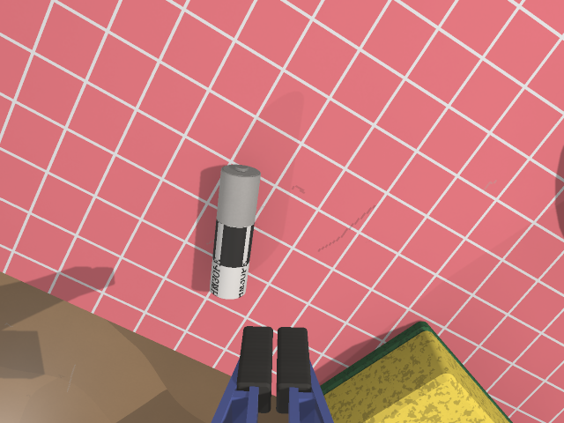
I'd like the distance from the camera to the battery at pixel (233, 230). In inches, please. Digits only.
6.9

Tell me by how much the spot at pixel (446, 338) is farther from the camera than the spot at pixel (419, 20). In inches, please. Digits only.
1.9

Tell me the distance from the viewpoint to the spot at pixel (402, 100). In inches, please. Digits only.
6.8

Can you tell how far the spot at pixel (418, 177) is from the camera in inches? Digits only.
7.2

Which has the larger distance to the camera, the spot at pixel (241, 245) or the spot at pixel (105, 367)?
spot at pixel (105, 367)

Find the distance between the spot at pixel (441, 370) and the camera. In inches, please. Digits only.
7.0

